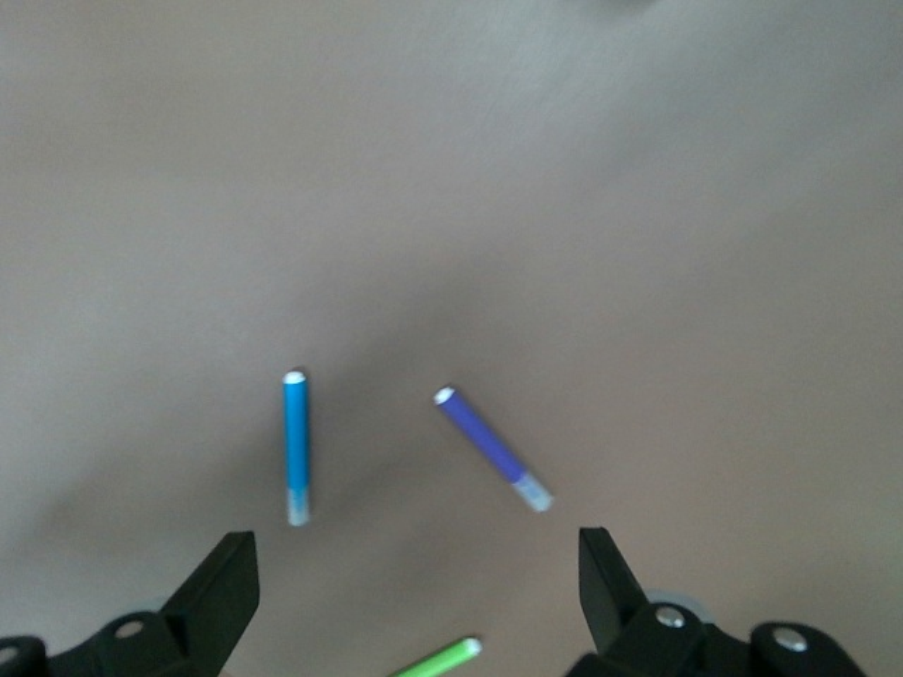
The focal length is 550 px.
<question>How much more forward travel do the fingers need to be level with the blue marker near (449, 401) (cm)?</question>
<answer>about 25.3 cm</answer>
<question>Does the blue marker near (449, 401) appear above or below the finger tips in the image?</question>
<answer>above</answer>
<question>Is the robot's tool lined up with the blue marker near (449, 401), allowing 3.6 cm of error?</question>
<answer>yes</answer>
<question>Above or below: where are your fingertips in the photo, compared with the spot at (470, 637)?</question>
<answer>above</answer>
